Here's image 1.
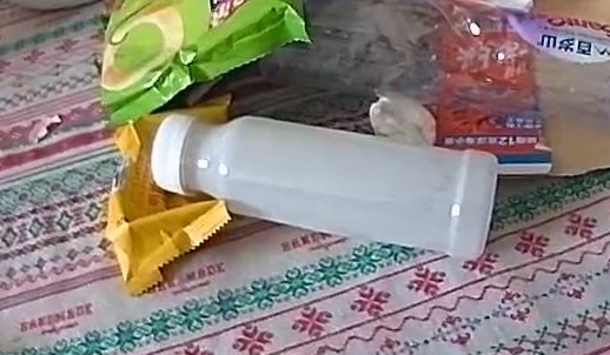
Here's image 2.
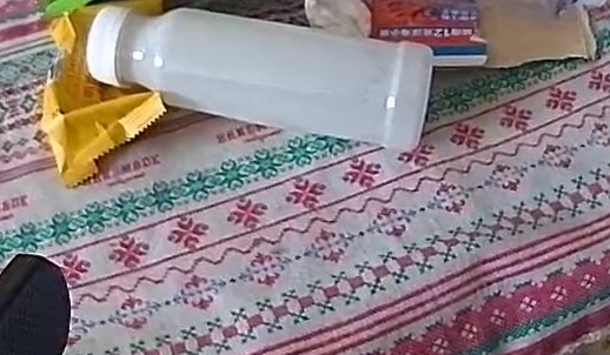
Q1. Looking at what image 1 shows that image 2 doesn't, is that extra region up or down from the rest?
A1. Up.

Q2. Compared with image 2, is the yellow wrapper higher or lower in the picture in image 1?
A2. Lower.

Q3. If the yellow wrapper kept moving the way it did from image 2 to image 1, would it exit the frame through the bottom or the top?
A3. The bottom.

